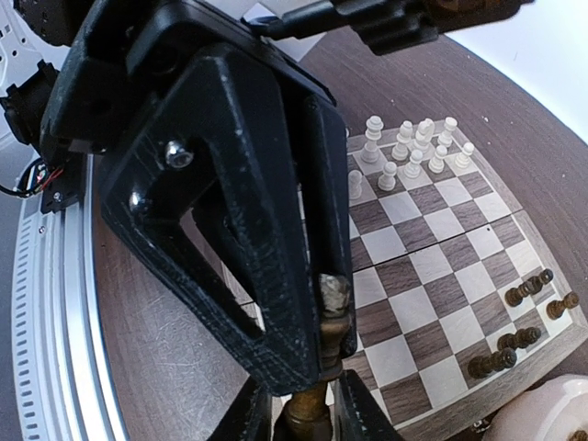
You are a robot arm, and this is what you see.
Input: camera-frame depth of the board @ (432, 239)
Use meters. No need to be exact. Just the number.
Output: 0.25
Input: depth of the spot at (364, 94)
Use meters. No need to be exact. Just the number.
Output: 0.41
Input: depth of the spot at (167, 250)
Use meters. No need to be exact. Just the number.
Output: 0.08
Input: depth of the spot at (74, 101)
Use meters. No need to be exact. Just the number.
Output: 0.06
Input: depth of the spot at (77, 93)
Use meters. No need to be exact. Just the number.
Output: 0.06
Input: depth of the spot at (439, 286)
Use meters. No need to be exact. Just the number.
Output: 0.22
